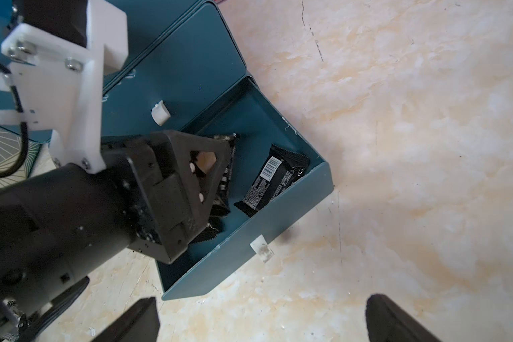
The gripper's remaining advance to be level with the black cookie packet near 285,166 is 17.6 cm.
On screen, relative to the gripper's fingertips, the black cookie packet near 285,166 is higher.
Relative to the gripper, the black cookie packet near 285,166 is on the right.
